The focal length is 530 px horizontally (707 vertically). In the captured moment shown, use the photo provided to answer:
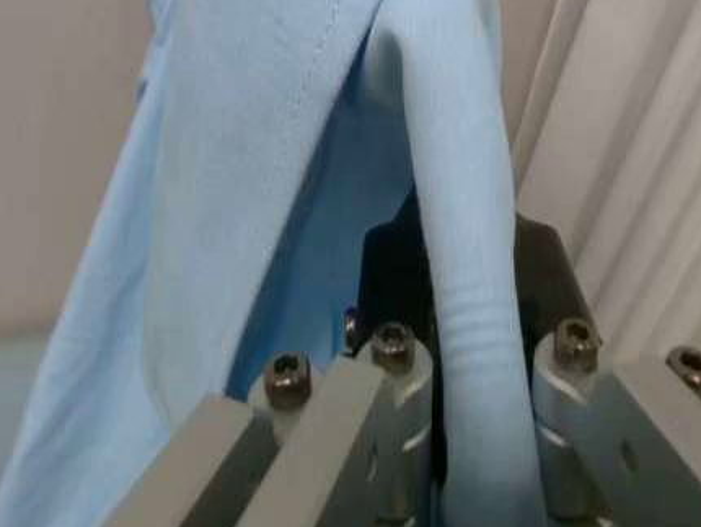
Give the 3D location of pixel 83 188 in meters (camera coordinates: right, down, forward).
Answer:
(-0.229, -0.049, 0.474)

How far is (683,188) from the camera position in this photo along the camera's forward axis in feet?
1.679

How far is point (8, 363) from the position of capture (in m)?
0.516

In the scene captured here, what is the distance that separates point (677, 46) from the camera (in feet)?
1.646

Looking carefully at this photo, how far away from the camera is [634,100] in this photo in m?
0.545

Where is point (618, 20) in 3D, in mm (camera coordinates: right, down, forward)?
(300, -204, 553)

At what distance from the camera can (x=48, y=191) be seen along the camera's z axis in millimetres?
463

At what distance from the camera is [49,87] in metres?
0.427

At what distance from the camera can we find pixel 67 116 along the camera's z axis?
1.449 feet

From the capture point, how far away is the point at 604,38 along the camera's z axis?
1.882 feet

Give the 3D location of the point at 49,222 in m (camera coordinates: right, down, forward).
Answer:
(-0.258, -0.027, 0.476)

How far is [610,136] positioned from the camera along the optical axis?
0.575 metres
